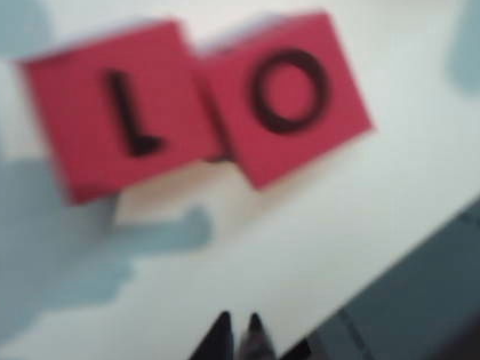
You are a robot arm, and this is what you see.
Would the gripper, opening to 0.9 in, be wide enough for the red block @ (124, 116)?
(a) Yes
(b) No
(b)
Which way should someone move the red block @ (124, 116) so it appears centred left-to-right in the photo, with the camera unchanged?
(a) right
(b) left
(a)
